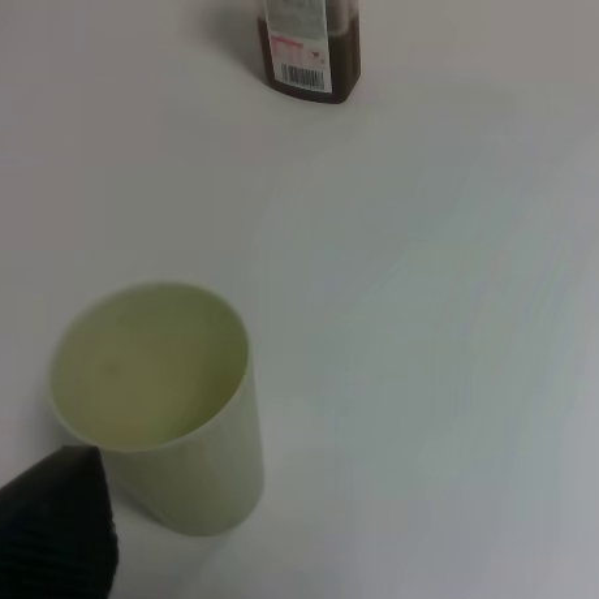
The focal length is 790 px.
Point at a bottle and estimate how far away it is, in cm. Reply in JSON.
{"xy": [310, 44], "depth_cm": 50.0}
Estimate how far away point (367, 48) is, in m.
0.580
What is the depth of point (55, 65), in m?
0.557
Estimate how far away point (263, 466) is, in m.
0.385
